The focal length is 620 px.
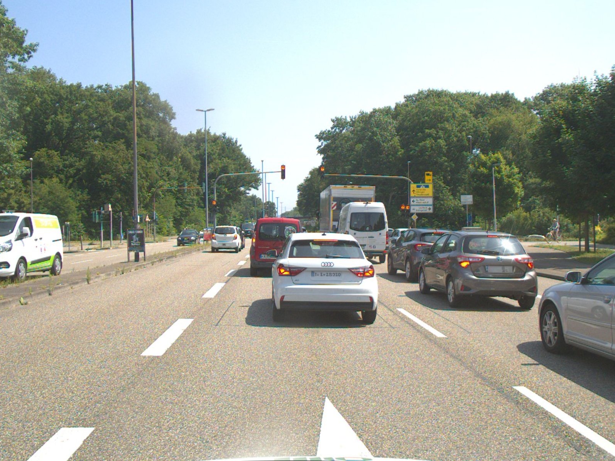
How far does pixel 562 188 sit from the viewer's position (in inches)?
1271

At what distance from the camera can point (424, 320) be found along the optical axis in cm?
1045

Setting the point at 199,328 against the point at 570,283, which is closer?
the point at 570,283

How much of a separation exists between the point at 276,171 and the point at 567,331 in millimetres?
47121

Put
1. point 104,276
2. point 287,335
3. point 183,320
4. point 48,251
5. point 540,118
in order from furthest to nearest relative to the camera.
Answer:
point 540,118 > point 48,251 > point 104,276 > point 183,320 > point 287,335

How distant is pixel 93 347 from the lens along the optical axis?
7.75 meters

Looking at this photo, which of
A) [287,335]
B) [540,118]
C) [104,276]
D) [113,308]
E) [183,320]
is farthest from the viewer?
[540,118]

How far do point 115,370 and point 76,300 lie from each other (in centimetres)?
643

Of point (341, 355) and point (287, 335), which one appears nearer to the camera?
point (341, 355)

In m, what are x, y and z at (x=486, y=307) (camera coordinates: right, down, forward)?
(3.54, 1.46, 12.39)

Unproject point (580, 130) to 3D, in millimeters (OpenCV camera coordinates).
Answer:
(11881, -4147, 27308)

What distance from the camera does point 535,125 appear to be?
32100mm

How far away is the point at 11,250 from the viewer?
17472mm

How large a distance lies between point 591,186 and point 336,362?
22.9 meters

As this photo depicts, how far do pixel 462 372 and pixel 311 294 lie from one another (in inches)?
133

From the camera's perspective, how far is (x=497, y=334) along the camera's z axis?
931 cm

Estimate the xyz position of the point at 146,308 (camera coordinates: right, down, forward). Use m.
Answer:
(-3.02, 1.39, 11.57)

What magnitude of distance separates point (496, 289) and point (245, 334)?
5.65m

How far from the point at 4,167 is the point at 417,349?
38.6 metres

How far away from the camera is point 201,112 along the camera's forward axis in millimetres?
49002

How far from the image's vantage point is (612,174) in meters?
25.1

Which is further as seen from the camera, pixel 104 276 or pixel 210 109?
pixel 210 109

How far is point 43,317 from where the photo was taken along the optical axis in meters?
10.3
